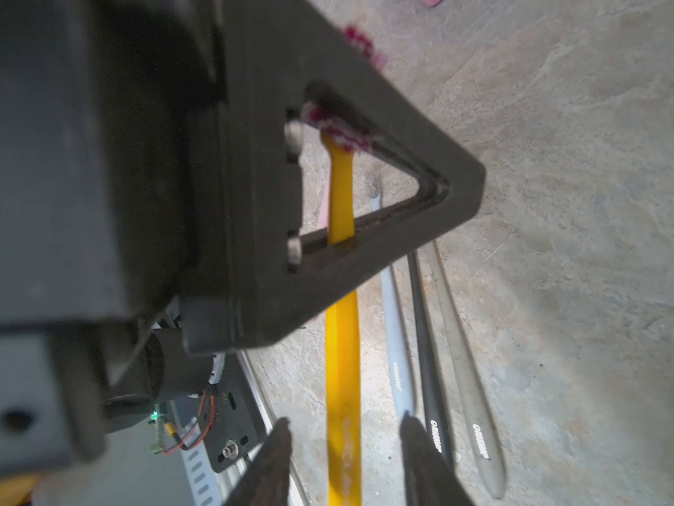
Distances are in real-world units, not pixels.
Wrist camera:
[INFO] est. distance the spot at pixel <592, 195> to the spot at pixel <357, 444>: 201 millimetres.
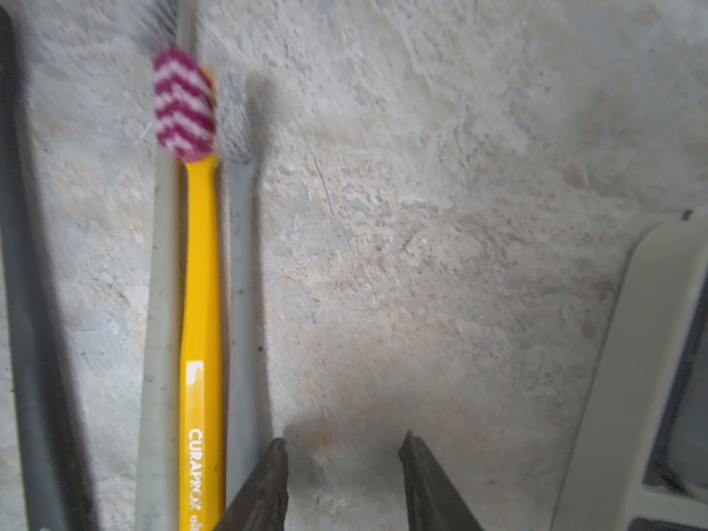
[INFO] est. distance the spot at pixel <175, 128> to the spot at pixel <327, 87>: 47 millimetres.
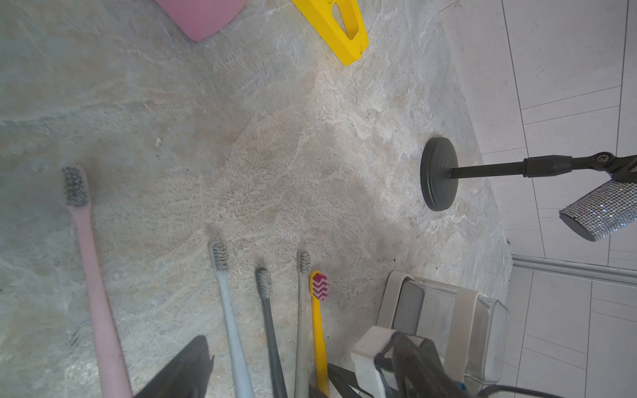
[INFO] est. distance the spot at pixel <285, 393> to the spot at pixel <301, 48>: 288 millimetres.
